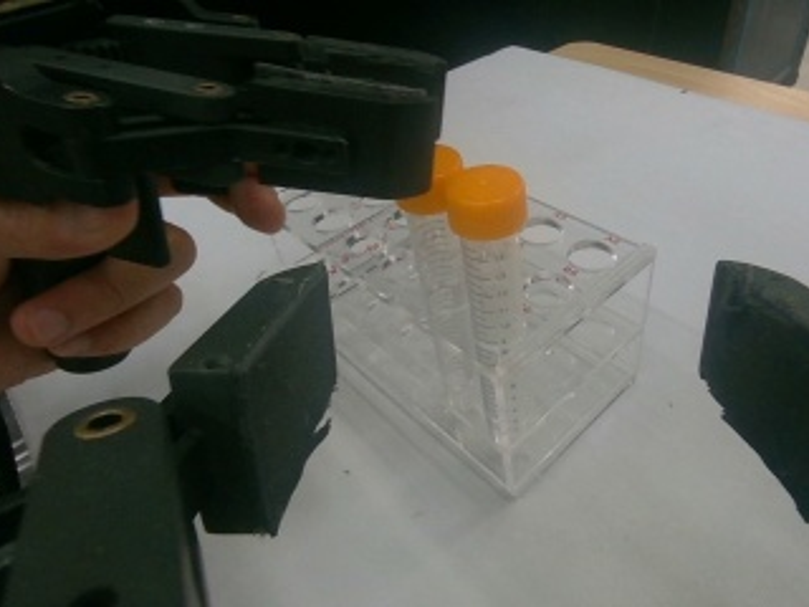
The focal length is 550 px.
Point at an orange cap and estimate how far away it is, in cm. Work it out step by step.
Position in the image: (486, 188)
Endpoints: (449, 206), (525, 198)
Apparent size = sqrt((525 - 449)^2 + (206 - 198)^2) = 76 px
Real size: about 1.9 cm
Distance = focal length * real size / apparent size = 550 * 1.9 / 76 = 13.8 cm
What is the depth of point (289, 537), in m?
0.202
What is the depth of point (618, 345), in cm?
21.4
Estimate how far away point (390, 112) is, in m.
0.118
